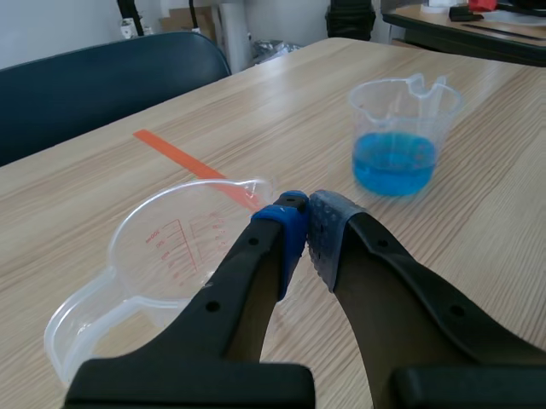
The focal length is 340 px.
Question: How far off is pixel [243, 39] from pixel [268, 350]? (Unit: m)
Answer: I get 2.586 m.

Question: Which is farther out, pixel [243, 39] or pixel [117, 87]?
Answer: The more distant is pixel [243, 39].

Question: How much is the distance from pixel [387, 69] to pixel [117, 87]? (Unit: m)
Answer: My estimate is 0.479 m.

